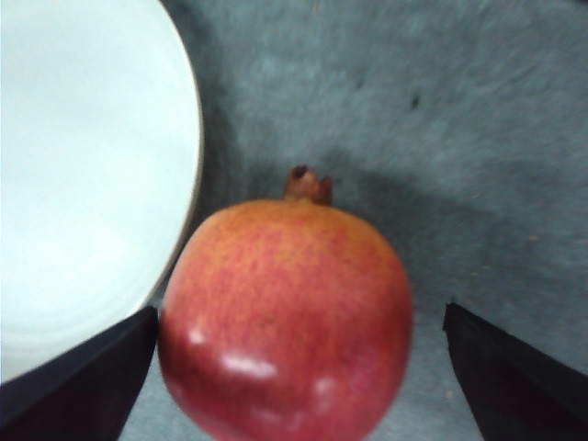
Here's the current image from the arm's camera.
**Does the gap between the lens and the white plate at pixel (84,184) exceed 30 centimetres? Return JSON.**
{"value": false}

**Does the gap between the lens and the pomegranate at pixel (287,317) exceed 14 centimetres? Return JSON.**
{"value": false}

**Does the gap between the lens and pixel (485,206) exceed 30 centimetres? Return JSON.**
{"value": false}

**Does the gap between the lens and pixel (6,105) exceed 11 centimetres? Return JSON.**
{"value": true}

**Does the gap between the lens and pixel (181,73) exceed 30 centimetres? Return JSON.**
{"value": false}

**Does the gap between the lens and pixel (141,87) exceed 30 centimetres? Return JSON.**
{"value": false}

